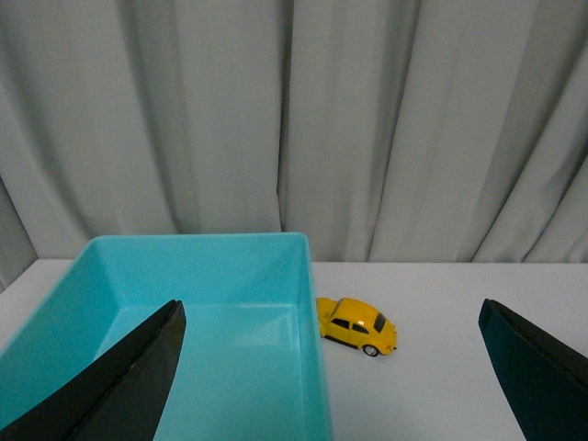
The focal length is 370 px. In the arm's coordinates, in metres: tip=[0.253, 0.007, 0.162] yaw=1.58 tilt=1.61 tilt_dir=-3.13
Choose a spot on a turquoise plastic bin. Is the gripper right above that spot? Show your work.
Turquoise plastic bin: at (250, 381)
Where the gripper would land: below the picture
Gap right in the picture ≈ -0.047 m
Gap up in the picture ≈ 0.170 m
Picture right, in the arm's axes = (cos(yaw), sin(yaw)) = (cos(1.58), sin(1.58)) = (-0.009, 1.000)
Picture up, in the arm's axes = (-sin(yaw), cos(yaw)) = (-1.000, -0.009)
Move = gap right * picture right + gap up * picture up = -0.047 * (-0.009, 1.000) + 0.170 * (-1.000, -0.009) = (-0.170, -0.049) m
New position = tip + move = (0.253, 0.007) + (-0.170, -0.049) = (0.083, -0.042) m
Distance to move = sqrt((-0.170)^2 + (-0.049)^2) = 0.177 m
Lined up (within 0.02 m)? 0.177 >= 0.02, so no
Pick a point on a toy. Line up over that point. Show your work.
Toy: at (350, 322)
Where the gripper would land: below the picture
Gap right in the picture ≈ 0.055 m
Gap up in the picture ≈ 0.218 m
Picture right, in the arm's axes = (cos(yaw), sin(yaw)) = (cos(1.58), sin(1.58)) = (-0.009, 1.000)
Picture up, in the arm's axes = (-sin(yaw), cos(yaw)) = (-1.000, -0.009)
Move = gap right * picture right + gap up * picture up = 0.055 * (-0.009, 1.000) + 0.218 * (-1.000, -0.009) = (-0.218, 0.053) m
New position = tip + move = (0.253, 0.007) + (-0.218, 0.053) = (0.035, 0.060) m
Distance to move = sqrt((-0.218)^2 + 0.053^2) = 0.224 m
Lined up before the move (within 0.02 m)? 0.224 >= 0.02, so no
